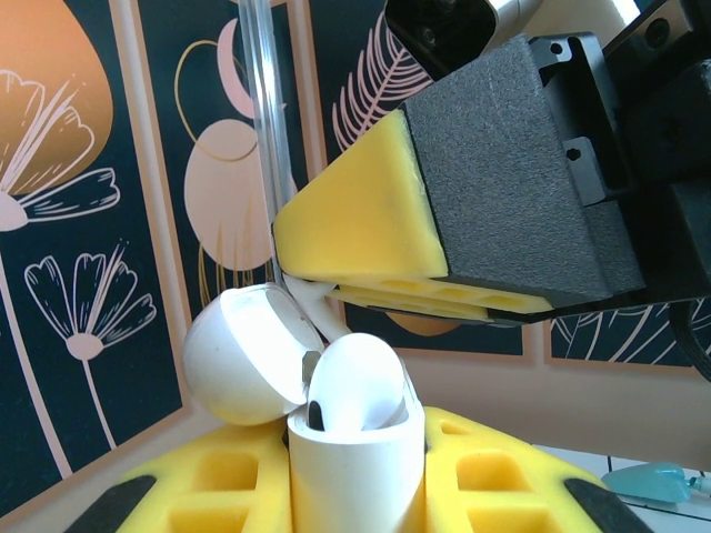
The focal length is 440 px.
Q1. What's the camera's distance to point (393, 72)?
1. 27.0 in 2. 51.3 in
A1. 1.

Q2. What's the z-distance of point (299, 468) from the camera?
1. 2.4 in 2. 0.7 in 3. 1.3 in
A2. 1.

Q3. When you look at this photo, can you tell me which of the two, point (222, 181) or point (157, 70), is positioned farther away from the camera that took it?
1. point (157, 70) 2. point (222, 181)
A3. 2.

